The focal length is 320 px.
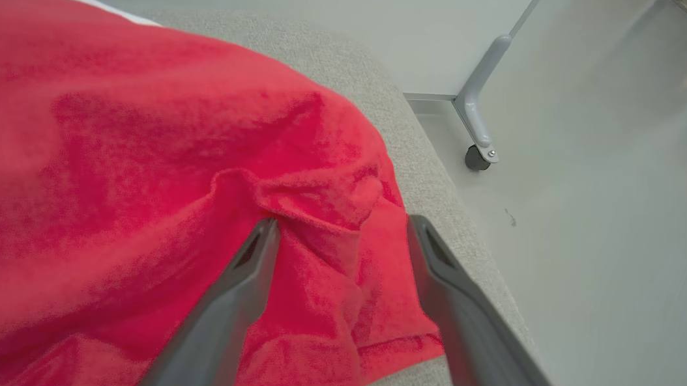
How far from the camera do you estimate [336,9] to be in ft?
1.83

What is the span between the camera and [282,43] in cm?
28.0

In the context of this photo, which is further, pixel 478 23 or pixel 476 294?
pixel 478 23

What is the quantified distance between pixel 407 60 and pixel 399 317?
0.66 metres

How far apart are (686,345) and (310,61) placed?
0.79m

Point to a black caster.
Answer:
(476, 155)

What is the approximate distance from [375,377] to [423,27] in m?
0.66

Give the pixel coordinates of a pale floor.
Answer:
(598, 163)

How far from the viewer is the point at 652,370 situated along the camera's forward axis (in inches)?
20.19

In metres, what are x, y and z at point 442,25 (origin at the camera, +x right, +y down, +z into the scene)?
(0.194, -0.330, 0.647)

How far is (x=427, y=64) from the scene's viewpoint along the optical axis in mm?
723

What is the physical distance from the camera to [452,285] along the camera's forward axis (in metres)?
0.08

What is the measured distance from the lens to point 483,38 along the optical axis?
0.69 metres

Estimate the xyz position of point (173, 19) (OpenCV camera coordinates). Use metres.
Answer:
(-0.139, -0.141, 0.257)

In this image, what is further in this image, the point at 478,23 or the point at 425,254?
the point at 478,23

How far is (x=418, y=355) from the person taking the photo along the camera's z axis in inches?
5.87

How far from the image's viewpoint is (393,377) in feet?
0.47

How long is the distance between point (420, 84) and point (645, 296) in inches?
24.16
